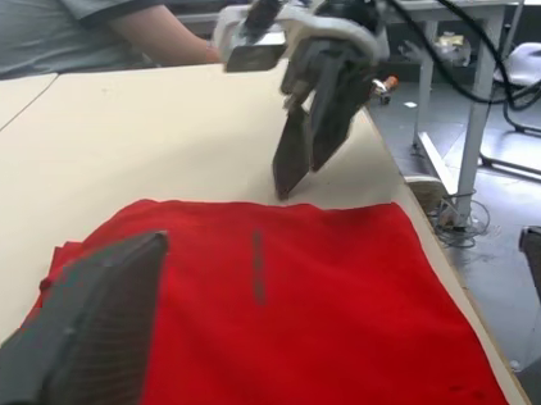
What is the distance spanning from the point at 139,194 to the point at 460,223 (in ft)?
3.903

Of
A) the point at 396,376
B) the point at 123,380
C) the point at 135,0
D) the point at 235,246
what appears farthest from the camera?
the point at 135,0

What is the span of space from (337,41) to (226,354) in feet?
0.654

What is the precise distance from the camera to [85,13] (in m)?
0.914

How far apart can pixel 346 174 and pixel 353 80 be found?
0.324 feet

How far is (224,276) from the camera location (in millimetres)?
288

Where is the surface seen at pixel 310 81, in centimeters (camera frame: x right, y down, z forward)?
(2.7, -7.9, 33.1)

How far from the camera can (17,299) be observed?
0.297 metres

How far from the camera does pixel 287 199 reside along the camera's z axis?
376mm

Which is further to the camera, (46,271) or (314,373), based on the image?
(46,271)

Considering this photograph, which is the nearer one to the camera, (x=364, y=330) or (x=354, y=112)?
(x=364, y=330)

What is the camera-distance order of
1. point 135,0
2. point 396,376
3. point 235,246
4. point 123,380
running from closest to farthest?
1. point 123,380
2. point 396,376
3. point 235,246
4. point 135,0

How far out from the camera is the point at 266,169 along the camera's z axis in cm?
42.0

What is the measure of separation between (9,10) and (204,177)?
0.731 metres

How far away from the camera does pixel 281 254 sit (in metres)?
0.302

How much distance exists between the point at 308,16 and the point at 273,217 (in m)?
0.131

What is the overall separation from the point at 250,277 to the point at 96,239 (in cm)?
11.0

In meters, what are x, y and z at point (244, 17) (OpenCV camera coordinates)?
(-0.018, -0.127, 0.345)

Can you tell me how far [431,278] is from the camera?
0.275m

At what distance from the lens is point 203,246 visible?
314 mm

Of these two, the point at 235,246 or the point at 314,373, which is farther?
the point at 235,246

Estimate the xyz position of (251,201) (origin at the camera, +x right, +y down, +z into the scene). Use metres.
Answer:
(-0.014, 0.000, 0.377)

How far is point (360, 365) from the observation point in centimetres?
22.9
